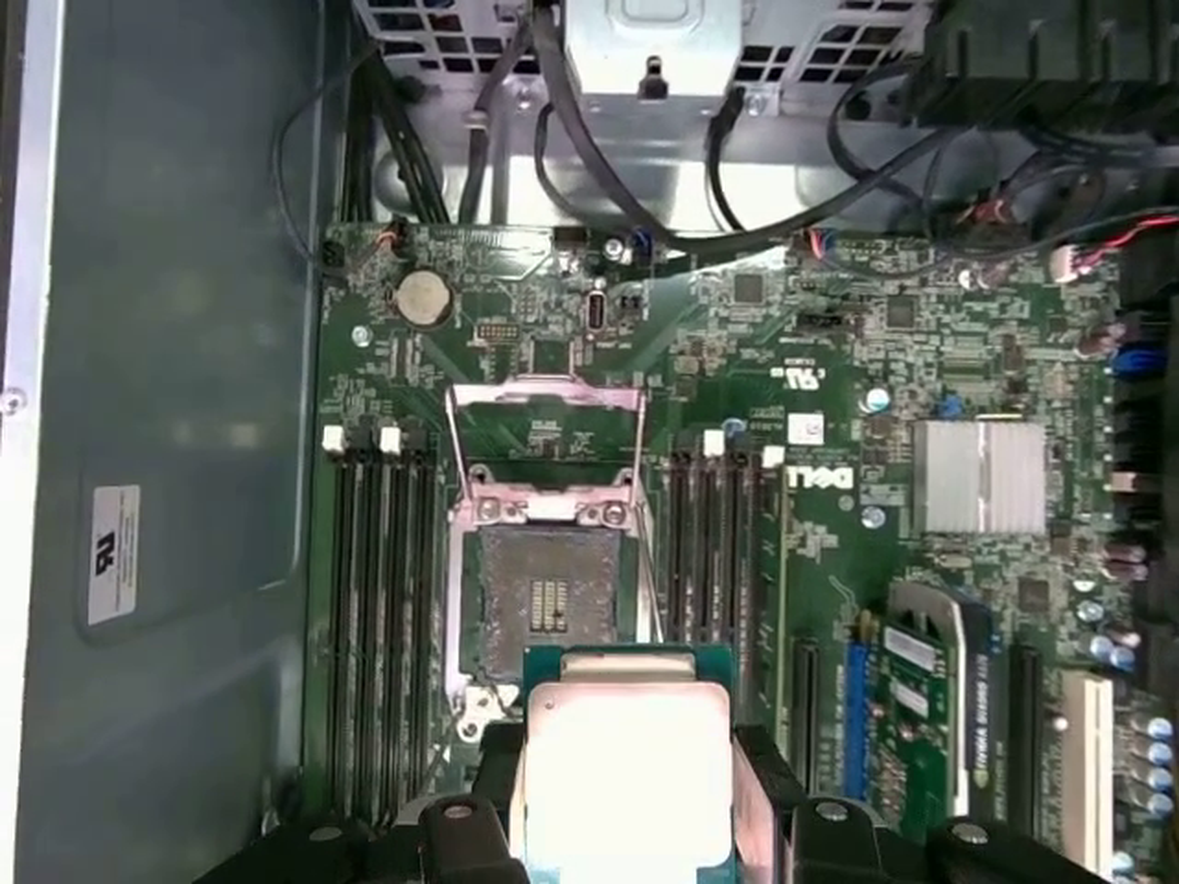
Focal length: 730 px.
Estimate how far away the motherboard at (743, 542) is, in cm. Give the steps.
Physical span ≈ 30.5 cm
Edges: (312, 521), (1138, 563)
Span in pixels = √((1138 - 312)² + (563 - 521)²) = 827 px
Distance = focal length × physical span / span in pixels = 730 × 30.5 / 827 = 26.9 cm
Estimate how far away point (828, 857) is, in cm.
9.5
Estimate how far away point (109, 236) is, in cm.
15.1
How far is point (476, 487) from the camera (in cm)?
27.0
